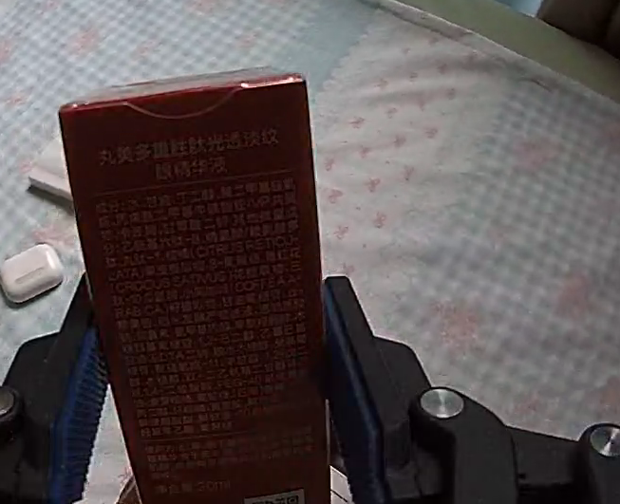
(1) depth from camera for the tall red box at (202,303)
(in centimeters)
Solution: 9.8 cm
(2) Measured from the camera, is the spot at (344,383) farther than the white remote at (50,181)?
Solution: no
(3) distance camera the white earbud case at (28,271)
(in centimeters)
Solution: 47.5 cm
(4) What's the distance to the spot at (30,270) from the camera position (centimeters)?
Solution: 47.5 cm
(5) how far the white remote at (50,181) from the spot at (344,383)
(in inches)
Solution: 20.0 in
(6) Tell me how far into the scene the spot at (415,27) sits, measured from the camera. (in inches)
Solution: 25.5 in
